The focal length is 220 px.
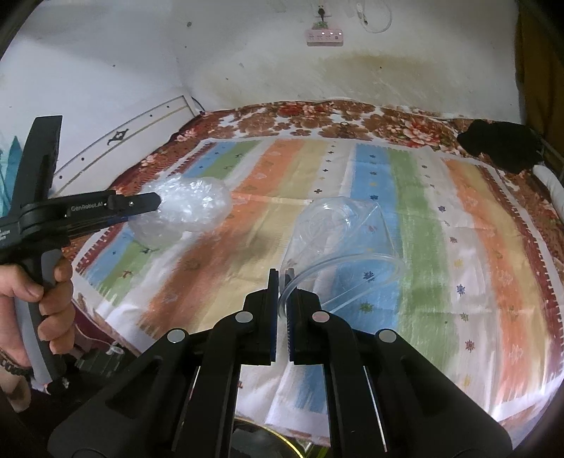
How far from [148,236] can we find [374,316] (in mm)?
325

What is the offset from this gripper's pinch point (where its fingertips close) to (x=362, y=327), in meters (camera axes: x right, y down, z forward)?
(0.120, 0.117, 0.146)

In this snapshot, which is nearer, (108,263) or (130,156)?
(108,263)

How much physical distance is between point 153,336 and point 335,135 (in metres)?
0.896

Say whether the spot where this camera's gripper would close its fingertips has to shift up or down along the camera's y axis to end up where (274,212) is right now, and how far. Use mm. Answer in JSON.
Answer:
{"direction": "up", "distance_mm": 62}

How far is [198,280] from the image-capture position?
380 millimetres

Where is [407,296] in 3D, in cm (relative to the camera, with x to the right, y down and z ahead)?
(21.1, 12.2, 29.8)

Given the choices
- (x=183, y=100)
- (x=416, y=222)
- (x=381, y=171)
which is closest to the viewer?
(x=416, y=222)

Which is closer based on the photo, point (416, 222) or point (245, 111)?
point (416, 222)

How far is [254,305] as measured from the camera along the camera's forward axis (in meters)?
0.088

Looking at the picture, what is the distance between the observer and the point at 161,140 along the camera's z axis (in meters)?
1.070

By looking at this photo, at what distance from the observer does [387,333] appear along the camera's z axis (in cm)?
6.5

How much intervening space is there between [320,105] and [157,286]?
3.534ft

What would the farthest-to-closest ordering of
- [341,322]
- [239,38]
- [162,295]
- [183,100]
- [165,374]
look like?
[183,100] > [239,38] > [162,295] > [341,322] > [165,374]

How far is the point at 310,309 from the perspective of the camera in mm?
87

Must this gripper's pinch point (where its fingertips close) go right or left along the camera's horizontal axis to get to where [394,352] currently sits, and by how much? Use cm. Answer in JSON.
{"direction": "right", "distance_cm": 3.7}

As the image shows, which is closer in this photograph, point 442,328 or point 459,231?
point 442,328

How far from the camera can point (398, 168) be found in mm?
585

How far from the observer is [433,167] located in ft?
1.884

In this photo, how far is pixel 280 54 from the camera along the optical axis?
906 millimetres

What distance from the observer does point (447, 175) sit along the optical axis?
533 mm

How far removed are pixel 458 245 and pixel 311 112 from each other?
0.925 metres

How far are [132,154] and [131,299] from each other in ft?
2.981

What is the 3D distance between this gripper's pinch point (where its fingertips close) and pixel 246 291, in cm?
24.7

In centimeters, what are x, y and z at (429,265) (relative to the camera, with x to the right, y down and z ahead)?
(28.1, 8.0, 33.0)

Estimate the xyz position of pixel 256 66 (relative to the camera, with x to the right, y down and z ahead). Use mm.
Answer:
(-130, -890, 989)

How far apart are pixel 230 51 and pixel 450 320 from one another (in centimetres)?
148.2
